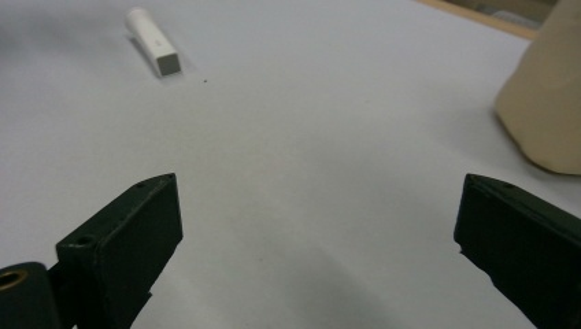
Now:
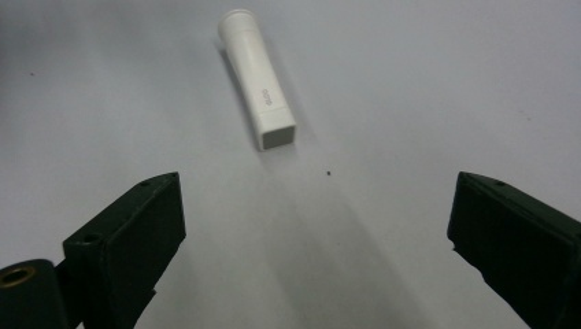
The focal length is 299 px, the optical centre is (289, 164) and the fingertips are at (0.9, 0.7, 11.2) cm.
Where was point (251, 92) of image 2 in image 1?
[147, 43]
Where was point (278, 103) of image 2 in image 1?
[165, 44]
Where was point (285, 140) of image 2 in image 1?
[175, 69]
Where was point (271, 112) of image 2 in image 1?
[161, 49]
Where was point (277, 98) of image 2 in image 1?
[164, 42]
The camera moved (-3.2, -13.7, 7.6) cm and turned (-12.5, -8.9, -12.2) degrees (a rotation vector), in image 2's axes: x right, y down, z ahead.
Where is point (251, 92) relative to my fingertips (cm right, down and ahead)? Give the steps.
In image 1: (147, 43)
Lens distortion: small
Corrected for the turn = (147, 43) rotated by (12.5, 8.9, 12.2) degrees = (223, -57)
Parallax in y = -57 - 92 = -149 px
Pixels from centre = -57 - 164 = -221 px
Depth = (focal length * move down - pixels from centre * move ahead) / parallax = (299 * (-13.7) - (-221) * 7.6) / (-149) = (-4096.3 - (-1679.6)) / (-149) = -2416.7 / (-149) = 16.2 cm
Right of the camera = (x - centre x) * depth / focal length = (251 - 289) * 16.2 / 299 = -2.1 cm
Down from the camera = (y - centre y) * depth / focal length = (92 - 164) * 16.2 / 299 = -3.9 cm
From the fingertips = (right, down, depth) - fingertips = (-2.1, -3.9, 16.2) - (0.9, 0.7, 11.2) = (-3.0, -4.6, 5.0) cm
Between the fingers? no
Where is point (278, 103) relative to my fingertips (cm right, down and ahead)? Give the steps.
In image 1: (165, 44)
Lens distortion: small
Corrected for the turn = (165, 44) rotated by (12.5, 8.9, 12.2) degrees = (241, -54)
Parallax in y = -54 - 103 = -157 px
Pixels from centre = -54 - 164 = -218 px
Depth = (focal length * move down - pixels from centre * move ahead) / parallax = (299 * (-13.7) - (-218) * 7.6) / (-157) = (-4096.3 - (-1656.8)) / (-157) = -2439.5 / (-157) = 15.5 cm
Right of the camera = (x - centre x) * depth / focal length = (278 - 289) * 15.5 / 299 = -0.6 cm
Down from the camera = (y - centre y) * depth / focal length = (103 - 164) * 15.5 / 299 = -3.2 cm
From the fingertips = (right, down, depth) - fingertips = (-0.6, -3.2, 15.5) - (0.9, 0.7, 11.2) = (-1.5, -3.9, 4.3) cm
Between the fingers? no
